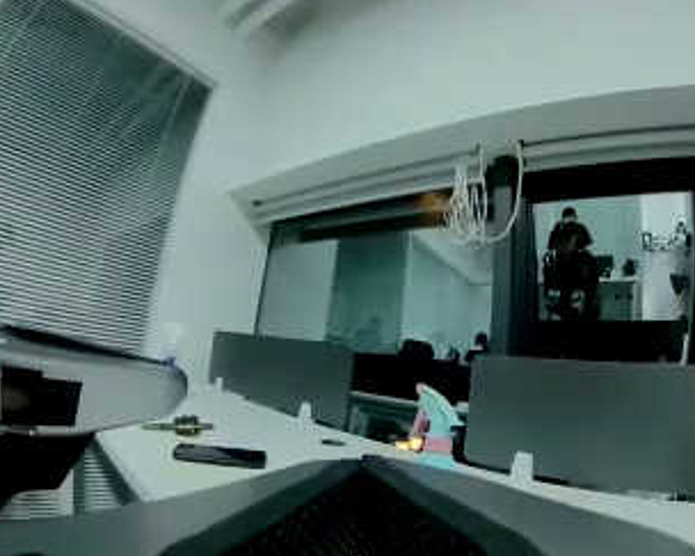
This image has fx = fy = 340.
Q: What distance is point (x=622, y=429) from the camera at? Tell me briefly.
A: 0.50 m from the camera.
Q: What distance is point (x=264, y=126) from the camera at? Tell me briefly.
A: 1.82 m from the camera.
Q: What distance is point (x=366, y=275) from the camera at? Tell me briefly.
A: 1.92 m from the camera.
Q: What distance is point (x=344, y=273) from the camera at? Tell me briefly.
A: 2.02 m from the camera.
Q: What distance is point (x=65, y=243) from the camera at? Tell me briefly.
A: 1.24 m from the camera.
